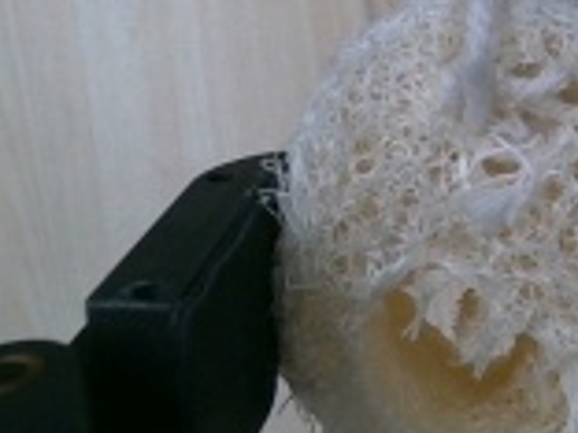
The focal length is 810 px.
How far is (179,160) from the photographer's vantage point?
0.29m

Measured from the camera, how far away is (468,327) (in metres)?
0.07

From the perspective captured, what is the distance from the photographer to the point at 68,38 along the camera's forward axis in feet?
0.98

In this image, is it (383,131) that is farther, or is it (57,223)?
(57,223)

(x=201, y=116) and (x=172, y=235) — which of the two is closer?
(x=172, y=235)

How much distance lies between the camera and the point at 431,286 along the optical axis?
74mm

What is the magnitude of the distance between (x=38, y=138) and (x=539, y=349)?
0.26m

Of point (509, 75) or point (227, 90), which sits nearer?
point (509, 75)

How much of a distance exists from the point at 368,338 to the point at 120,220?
231 millimetres

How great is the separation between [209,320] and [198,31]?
0.762ft

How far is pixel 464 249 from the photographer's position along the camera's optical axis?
0.07m

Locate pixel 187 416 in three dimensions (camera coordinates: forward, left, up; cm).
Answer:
(7.1, 0.8, -1.6)

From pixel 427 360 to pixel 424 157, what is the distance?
0.066ft

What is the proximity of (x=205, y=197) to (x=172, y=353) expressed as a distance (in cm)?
2.1

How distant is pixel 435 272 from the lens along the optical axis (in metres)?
0.07

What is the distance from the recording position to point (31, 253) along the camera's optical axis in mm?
304

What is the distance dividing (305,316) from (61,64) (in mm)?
243

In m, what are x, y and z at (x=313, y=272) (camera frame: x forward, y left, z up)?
(0.077, -0.003, -0.005)

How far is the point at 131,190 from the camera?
297 millimetres

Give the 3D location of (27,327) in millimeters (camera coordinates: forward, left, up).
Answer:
(304, 87, -37)

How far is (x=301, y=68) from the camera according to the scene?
11.19 inches
